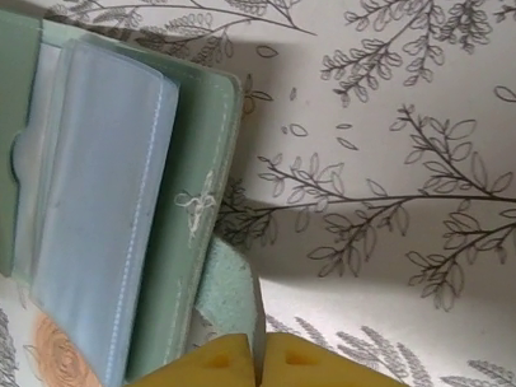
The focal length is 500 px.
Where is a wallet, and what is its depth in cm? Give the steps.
Location: (87, 144)
Opposite edges: (76, 27), (104, 385)
Apparent size = √((104 - 76)² + (385 - 27)²) = 359 px
True size ≈ 11.6 cm
Distance from the camera = focal length · true size / apparent size = 500 · 11.6 / 359 = 16.2 cm
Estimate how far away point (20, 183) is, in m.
0.20
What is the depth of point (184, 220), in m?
0.14
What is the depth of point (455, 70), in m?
0.11
